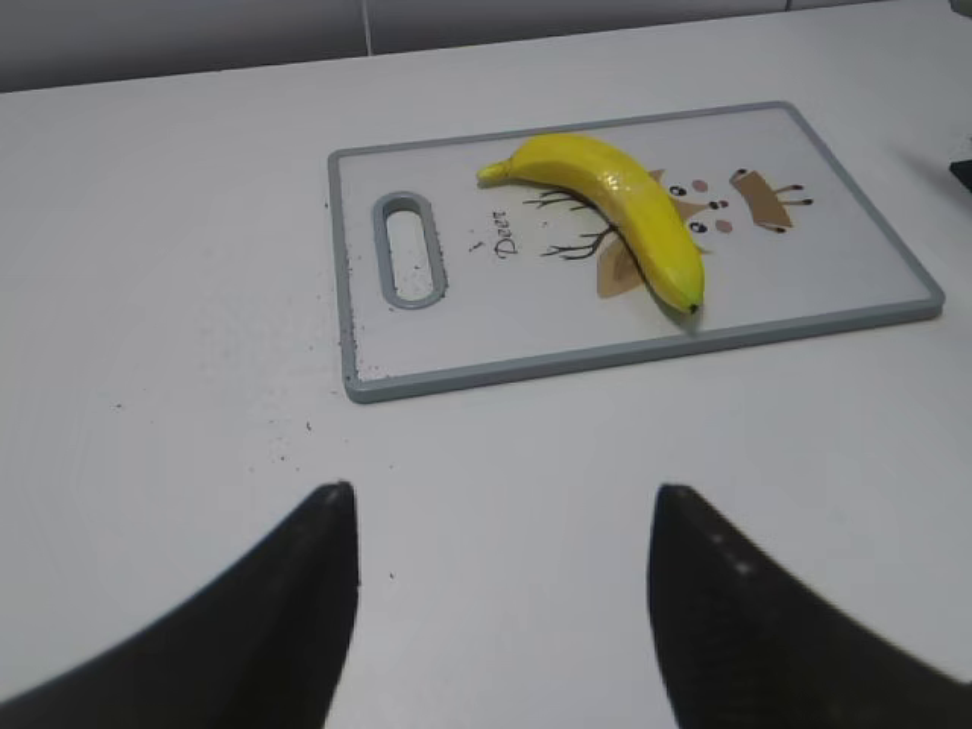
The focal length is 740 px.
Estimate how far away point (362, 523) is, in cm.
37.0
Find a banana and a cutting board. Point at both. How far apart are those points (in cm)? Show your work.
Banana: at (585, 166), depth ≈ 49.0 cm
Cutting board: at (511, 284), depth ≈ 46.4 cm
Gap across the image ≈ 9.4 cm
Depth gap = 49.0 - 46.4 = 2.6 cm
Total distance = sqrt(gap across the image^2 + depth gap^2) = sqrt(9.4^2 + 2.6^2) = 9.8 cm
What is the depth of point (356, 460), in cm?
39.3
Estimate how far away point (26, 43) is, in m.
0.655
